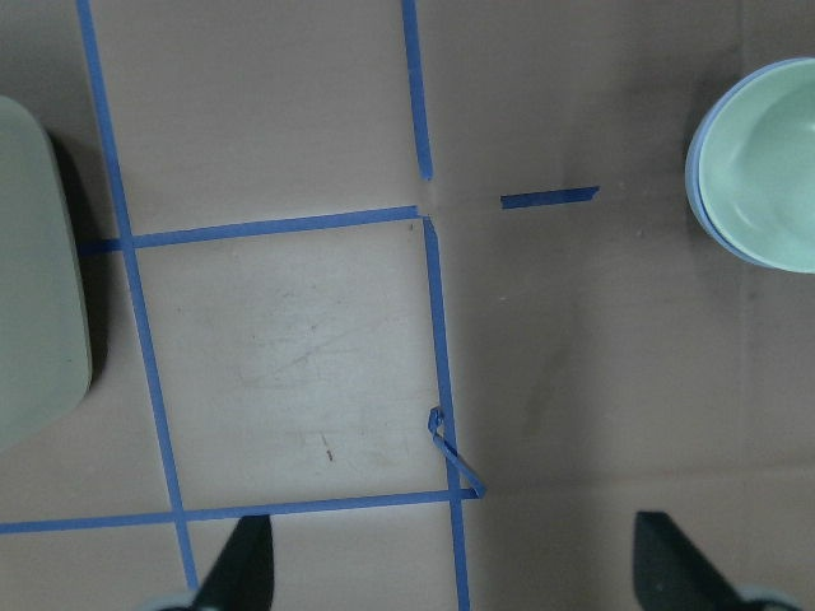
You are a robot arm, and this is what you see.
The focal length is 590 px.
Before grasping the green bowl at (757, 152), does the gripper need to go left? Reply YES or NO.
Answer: NO
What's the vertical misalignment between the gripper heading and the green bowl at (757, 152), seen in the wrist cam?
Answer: up 14.1 cm
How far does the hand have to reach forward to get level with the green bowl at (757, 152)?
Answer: 27.9 cm
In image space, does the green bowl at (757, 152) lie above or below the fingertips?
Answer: above
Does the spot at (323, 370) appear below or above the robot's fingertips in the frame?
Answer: above
